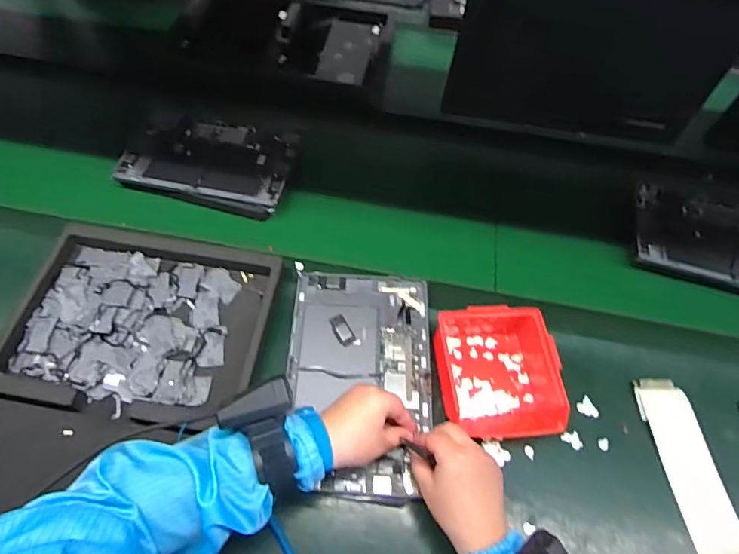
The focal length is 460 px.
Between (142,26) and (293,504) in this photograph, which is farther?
(142,26)

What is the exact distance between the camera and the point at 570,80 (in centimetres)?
66.0

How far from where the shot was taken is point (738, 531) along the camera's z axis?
0.484 m

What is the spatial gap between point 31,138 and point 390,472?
4.030ft

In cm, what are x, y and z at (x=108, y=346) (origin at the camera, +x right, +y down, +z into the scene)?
(-30.2, 8.0, 51.2)

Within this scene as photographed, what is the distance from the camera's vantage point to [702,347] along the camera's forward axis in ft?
1.850

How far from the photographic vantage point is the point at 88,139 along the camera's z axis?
3.904ft

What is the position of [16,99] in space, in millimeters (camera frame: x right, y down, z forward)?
(-879, -442, 1074)

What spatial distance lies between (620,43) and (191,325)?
65.6 centimetres

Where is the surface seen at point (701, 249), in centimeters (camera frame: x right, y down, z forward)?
(45.9, -4.0, 65.9)

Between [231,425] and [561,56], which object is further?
[561,56]

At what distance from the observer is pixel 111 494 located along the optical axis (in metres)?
0.341

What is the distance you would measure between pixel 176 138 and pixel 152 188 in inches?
3.98

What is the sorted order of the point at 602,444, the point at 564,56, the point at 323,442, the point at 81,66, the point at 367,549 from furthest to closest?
1. the point at 81,66
2. the point at 564,56
3. the point at 602,444
4. the point at 367,549
5. the point at 323,442

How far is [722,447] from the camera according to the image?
1.722 feet

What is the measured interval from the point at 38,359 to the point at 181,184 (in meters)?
0.293

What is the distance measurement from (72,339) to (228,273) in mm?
192

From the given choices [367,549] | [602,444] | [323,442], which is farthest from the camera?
[602,444]

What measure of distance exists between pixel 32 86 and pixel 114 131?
206 millimetres

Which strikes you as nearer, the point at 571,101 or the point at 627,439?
the point at 627,439

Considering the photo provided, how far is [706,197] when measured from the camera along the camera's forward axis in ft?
2.343

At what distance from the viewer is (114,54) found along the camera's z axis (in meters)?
1.113

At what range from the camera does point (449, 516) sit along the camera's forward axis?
414mm
